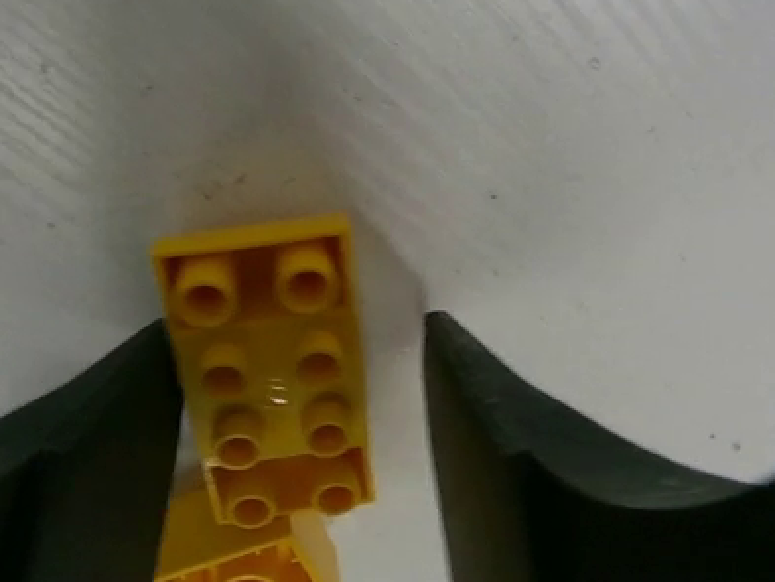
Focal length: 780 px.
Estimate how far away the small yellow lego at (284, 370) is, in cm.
13.1
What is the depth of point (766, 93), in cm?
13.7
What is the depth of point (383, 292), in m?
0.150
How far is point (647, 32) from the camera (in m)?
0.129
